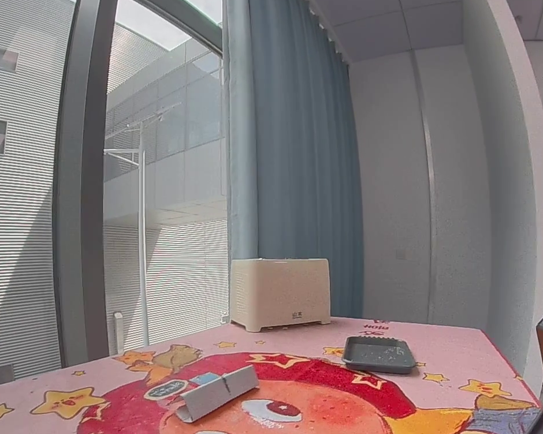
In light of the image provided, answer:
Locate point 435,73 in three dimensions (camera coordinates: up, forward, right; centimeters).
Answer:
(143.2, 277.2, 158.7)

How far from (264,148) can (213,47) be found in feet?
2.246

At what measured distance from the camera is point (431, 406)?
0.276 metres

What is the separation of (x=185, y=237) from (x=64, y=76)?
750mm

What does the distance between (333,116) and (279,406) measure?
2.348 m

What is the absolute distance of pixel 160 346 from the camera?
1.586 feet

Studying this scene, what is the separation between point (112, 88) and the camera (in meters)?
0.971

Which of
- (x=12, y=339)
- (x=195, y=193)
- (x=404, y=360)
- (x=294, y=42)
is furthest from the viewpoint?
(x=294, y=42)

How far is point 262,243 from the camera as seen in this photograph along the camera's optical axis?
3.724 ft

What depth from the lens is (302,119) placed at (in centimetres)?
169.9

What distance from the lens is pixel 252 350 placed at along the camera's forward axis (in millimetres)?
483

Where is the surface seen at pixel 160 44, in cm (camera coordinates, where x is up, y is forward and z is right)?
(76.2, 119.7, -43.7)

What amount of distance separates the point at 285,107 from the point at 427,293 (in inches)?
85.41

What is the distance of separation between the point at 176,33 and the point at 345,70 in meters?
2.227

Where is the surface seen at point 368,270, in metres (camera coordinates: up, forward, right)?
(-0.494, 2.901, 0.950)

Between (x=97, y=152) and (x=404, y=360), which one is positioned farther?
(x=97, y=152)

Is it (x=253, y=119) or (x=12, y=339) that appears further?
(x=253, y=119)

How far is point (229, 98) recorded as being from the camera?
3.923 ft

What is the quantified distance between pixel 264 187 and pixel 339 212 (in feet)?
3.799

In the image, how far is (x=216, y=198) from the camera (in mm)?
1367

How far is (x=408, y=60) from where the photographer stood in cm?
290.4

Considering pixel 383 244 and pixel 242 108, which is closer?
pixel 242 108

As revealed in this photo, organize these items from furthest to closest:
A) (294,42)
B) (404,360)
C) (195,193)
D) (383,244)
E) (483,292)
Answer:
(383,244) → (483,292) → (294,42) → (195,193) → (404,360)
